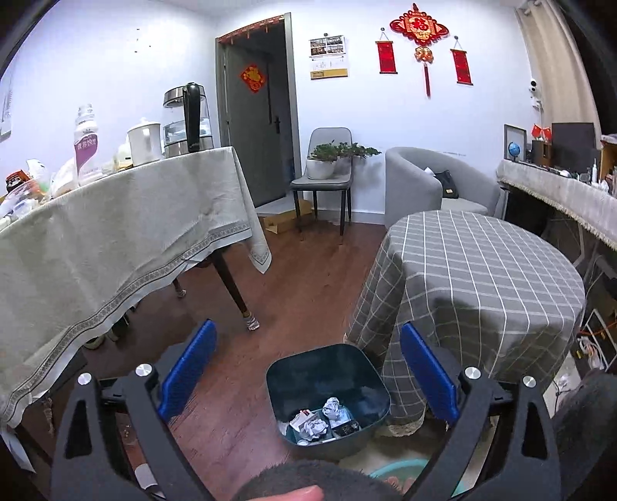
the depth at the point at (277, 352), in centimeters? It's roughly 84.5 cm from the lens.
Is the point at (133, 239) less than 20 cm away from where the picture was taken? No
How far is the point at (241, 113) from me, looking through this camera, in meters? Somewhere near 2.199 m.
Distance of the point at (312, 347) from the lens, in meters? Roughly 0.861 m.
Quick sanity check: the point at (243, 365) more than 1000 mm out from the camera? No
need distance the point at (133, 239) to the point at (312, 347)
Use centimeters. Around 71.3 cm.
